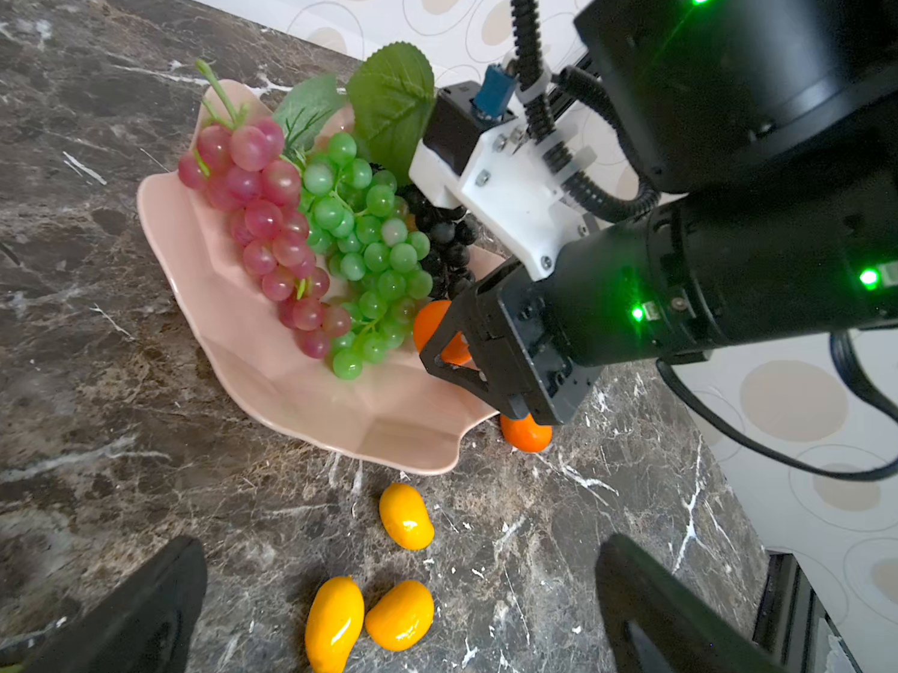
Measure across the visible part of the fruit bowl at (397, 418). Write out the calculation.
Real size ~ 16.8 cm
Edges: (154, 253), (455, 464)
Size in pixels = sqrt((455 - 154)**2 + (464 - 253)**2) = 368 px
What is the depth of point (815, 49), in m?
0.095
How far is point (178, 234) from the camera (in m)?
0.191
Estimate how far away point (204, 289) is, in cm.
20.2
